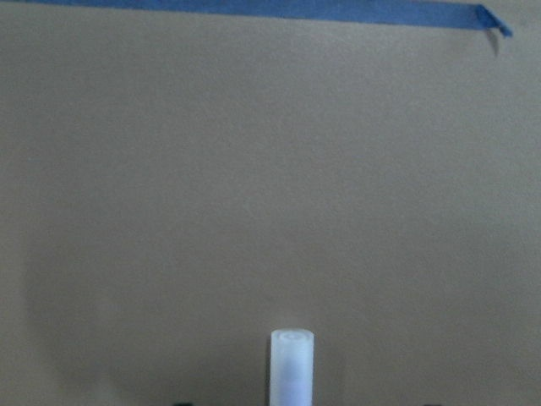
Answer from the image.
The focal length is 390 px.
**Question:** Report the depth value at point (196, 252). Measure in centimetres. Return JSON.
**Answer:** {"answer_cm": 15.1}

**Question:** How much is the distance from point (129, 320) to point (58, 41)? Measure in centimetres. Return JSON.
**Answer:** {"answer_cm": 11.1}

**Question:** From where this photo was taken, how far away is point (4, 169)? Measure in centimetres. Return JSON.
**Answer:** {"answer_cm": 15.0}

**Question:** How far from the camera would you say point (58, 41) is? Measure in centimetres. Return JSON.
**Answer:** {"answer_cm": 15.0}

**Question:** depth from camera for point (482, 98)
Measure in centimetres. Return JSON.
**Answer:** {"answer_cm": 15.3}

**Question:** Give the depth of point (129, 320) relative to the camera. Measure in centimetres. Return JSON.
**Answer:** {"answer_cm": 15.0}

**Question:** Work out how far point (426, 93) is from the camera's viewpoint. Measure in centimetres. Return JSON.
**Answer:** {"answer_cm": 15.2}

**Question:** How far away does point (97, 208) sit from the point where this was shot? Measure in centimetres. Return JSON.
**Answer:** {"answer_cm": 15.0}

